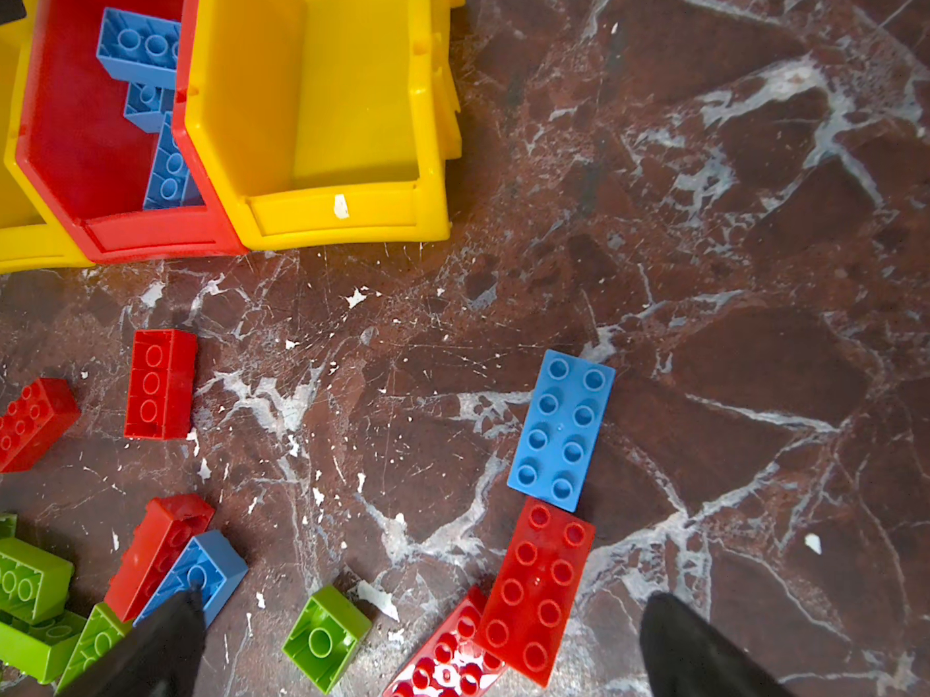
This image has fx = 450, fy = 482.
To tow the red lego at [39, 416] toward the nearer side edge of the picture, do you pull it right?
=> No
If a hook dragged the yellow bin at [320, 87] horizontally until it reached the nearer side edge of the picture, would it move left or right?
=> Left
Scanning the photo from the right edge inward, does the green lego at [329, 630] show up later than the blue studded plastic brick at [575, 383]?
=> Yes
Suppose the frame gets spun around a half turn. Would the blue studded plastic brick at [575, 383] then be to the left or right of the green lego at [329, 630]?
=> Left
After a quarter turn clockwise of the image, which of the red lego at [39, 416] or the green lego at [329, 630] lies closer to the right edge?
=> The red lego
